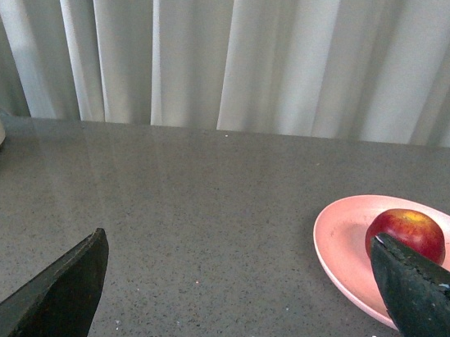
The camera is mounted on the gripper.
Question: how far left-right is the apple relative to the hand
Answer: 217 mm to the right

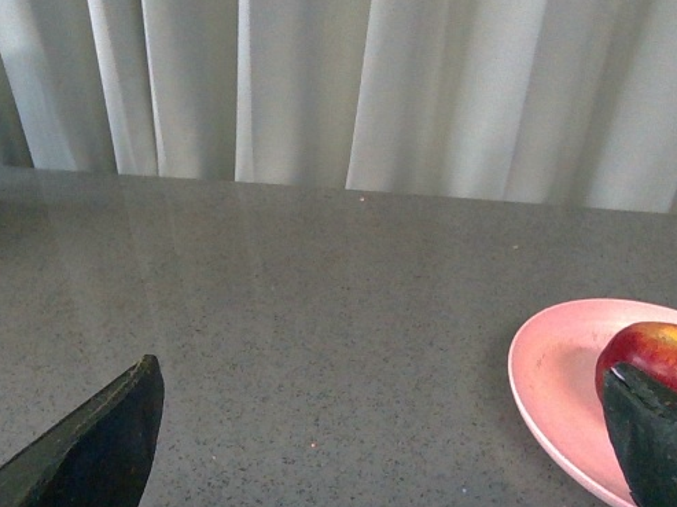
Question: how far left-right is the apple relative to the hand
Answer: 219 mm to the right

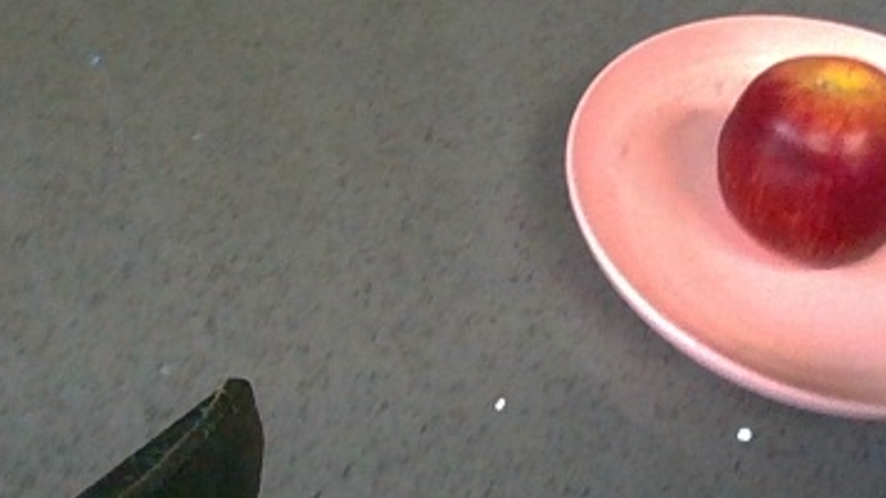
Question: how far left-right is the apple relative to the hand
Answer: 88 mm to the right

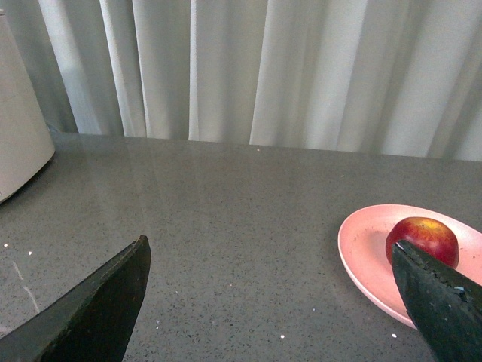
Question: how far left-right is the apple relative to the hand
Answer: 216 mm to the right

